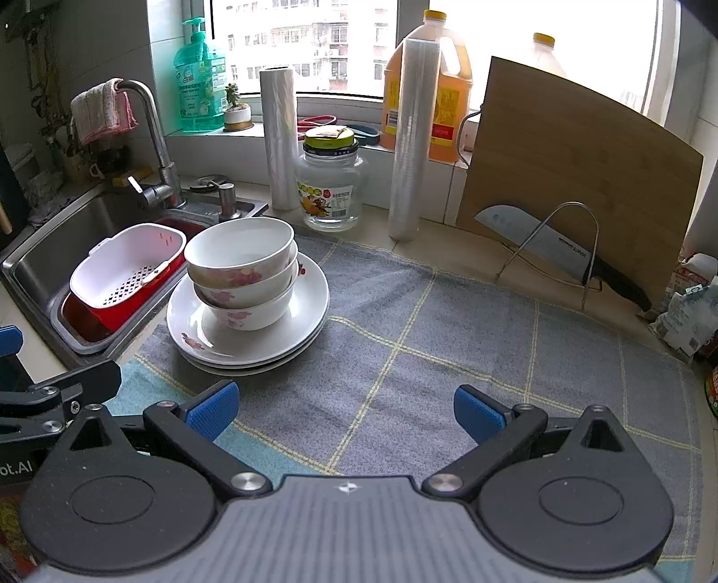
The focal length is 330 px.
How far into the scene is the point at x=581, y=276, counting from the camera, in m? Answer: 0.377 m
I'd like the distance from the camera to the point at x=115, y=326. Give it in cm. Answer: 39.6 cm
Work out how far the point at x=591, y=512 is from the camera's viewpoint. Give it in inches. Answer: 1.4 in
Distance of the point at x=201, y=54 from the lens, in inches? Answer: 20.0 in
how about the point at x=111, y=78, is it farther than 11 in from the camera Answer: yes
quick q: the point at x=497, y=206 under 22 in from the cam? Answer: yes
